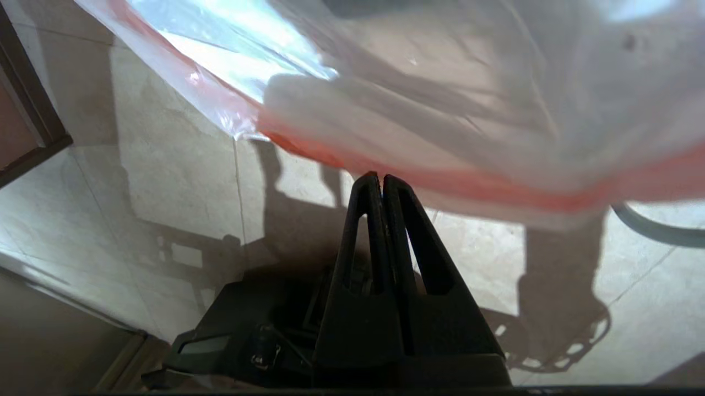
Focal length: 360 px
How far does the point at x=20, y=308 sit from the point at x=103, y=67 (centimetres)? 86.7 centimetres.
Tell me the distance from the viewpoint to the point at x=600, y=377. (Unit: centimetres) 65.7 centimetres.
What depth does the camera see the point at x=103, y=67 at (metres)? 0.468 metres.
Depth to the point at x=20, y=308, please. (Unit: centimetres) 93.9 centimetres.
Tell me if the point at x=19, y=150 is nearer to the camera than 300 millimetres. No.
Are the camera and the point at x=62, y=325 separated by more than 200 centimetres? No.
